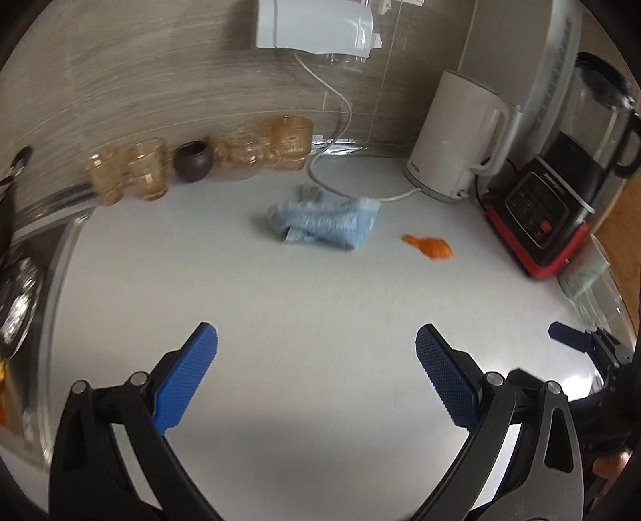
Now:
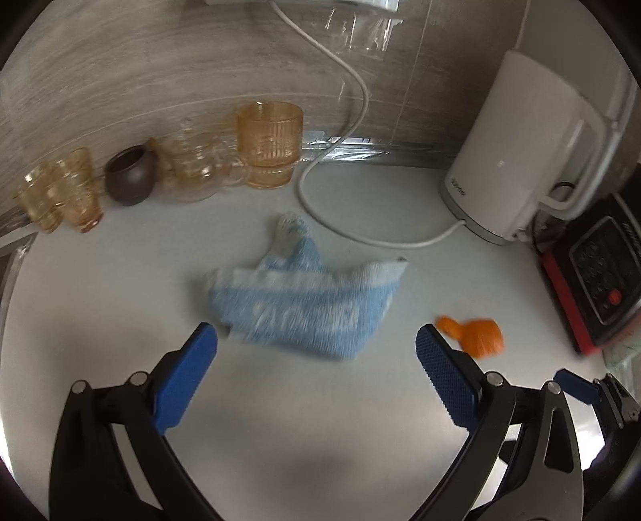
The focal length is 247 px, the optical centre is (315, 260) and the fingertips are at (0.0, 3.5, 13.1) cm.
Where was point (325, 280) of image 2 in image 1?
[337, 206]
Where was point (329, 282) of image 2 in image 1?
[339, 206]
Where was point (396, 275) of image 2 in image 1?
[375, 207]
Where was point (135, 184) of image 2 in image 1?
[198, 167]
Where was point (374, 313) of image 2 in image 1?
[364, 224]
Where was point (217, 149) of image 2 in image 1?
[259, 146]
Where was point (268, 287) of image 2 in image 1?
[308, 209]
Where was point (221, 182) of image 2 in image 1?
[262, 166]
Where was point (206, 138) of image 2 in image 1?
[252, 138]
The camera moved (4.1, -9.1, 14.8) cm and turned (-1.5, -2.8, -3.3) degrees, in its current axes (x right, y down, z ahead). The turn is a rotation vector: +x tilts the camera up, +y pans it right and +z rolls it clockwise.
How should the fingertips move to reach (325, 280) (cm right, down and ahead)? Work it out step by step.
Match in image 1: (337, 206)
Lens distortion: small
With the camera's turn undone = (337, 206) rotated by (1.5, 2.8, 3.3) degrees = (353, 201)
Shift in y = 201 − 280 = -79 px
Pixels from centre = 201 − 260 = -59 px
Depth = (focal length × move down − pixels from centre × move ahead) / shift = (247 × (-9.1) − (-59) × 14.8) / (-79) = (-2247.7 − (-873.2)) / (-79) = -1374.5 / (-79) = 17.4 cm
Right of the camera = (x − centre x) × depth / focal length = (325 − 315) × 17.4 / 247 = 0.7 cm
Down from the camera = (y − centre y) × depth / focal length = (280 − 260) × 17.4 / 247 = 1.4 cm
Offset = (right, down, depth) − fingertips = (0.7, 1.4, 17.4) − (0.0, 3.5, 13.1) = (0.7, -2.1, 4.3) cm
If I closed now, would that point be between the fingertips? no
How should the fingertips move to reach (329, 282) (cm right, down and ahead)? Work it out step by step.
Match in image 1: (339, 206)
Lens distortion: small
With the camera's turn undone = (339, 206) rotated by (1.5, 2.8, 3.3) degrees = (355, 201)
Shift in y = 201 − 282 = -81 px
Pixels from centre = 201 − 260 = -59 px
Depth = (focal length × move down − pixels from centre × move ahead) / shift = (247 × (-9.1) − (-59) × 14.8) / (-81) = (-2247.7 − (-873.2)) / (-81) = -1374.5 / (-81) = 17.0 cm
Right of the camera = (x − centre x) × depth / focal length = (329 − 315) × 17.0 / 247 = 1.0 cm
Down from the camera = (y − centre y) × depth / focal length = (282 − 260) × 17.0 / 247 = 1.5 cm
Offset = (right, down, depth) − fingertips = (1.0, 1.5, 17.0) − (0.0, 3.5, 13.1) = (1.0, -2.0, 3.9) cm
If I closed now, would that point be between the fingertips? no
